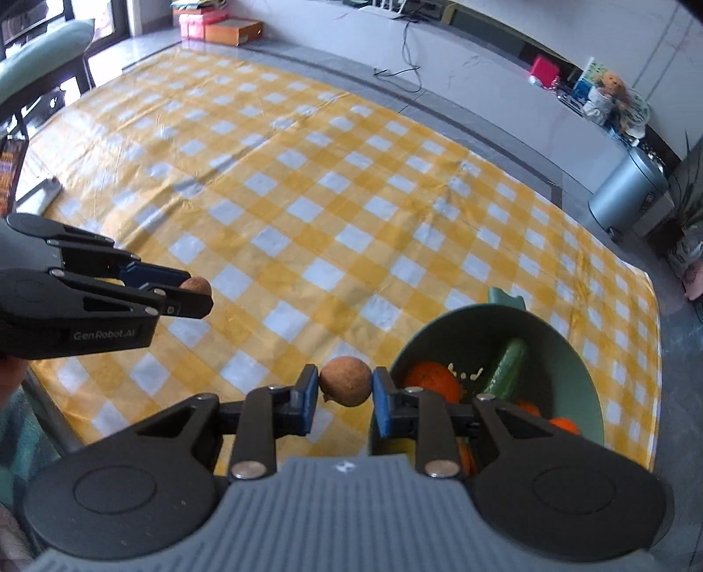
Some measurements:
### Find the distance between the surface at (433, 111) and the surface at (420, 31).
~44.1 centimeters

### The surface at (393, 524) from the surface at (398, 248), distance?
I'd say 30.6 centimeters.

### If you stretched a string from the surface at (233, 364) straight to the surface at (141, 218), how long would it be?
Somewhere around 19.4 centimeters.

